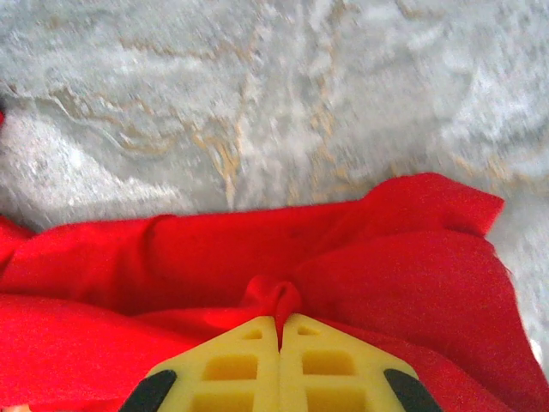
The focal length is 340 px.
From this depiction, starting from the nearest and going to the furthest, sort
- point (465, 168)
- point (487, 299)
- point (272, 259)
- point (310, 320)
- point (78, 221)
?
point (310, 320) → point (487, 299) → point (465, 168) → point (272, 259) → point (78, 221)

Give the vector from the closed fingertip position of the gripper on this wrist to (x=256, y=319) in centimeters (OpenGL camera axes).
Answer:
(-0.6, 0.5, 0.5)

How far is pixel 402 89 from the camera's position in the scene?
0.14m

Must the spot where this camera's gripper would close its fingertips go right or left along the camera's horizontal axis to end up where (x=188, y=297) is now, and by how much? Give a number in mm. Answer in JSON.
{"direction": "left", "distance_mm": 44}

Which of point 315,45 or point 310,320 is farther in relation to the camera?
point 315,45

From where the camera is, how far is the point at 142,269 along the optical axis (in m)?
0.17

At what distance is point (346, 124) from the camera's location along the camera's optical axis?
14.5cm

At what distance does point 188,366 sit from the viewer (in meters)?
0.07

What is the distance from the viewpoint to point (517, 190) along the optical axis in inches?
5.10

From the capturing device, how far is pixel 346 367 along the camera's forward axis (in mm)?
71

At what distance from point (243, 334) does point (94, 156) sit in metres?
0.15

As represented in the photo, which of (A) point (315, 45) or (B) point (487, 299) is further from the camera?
(A) point (315, 45)

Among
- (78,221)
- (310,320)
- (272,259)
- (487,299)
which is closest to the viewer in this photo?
(310,320)

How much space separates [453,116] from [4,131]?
250 mm

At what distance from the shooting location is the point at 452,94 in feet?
0.43

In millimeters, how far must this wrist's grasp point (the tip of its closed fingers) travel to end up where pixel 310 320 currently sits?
12

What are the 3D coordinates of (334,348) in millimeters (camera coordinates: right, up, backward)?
(13, -31, -72)

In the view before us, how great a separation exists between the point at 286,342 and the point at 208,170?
0.11 metres

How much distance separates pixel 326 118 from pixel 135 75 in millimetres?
103

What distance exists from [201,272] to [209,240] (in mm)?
16

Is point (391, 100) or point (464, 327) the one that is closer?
point (464, 327)

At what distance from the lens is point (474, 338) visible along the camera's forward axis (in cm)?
10.4

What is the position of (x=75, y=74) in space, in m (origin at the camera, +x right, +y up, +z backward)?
(-0.111, 0.073, -0.184)

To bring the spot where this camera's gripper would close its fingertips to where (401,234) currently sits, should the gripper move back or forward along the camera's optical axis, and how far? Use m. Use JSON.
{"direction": "forward", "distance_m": 0.029}

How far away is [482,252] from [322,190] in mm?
67

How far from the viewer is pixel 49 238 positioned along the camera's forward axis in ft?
0.62

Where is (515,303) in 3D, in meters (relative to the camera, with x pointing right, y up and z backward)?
(0.078, -0.032, -0.108)
